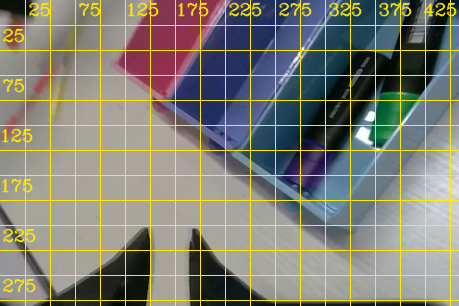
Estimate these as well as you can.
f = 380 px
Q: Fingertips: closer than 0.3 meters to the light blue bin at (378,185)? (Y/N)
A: Y
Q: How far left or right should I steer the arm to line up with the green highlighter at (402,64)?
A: right 0.146 meters
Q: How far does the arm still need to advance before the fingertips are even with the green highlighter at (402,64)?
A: about 0.138 meters
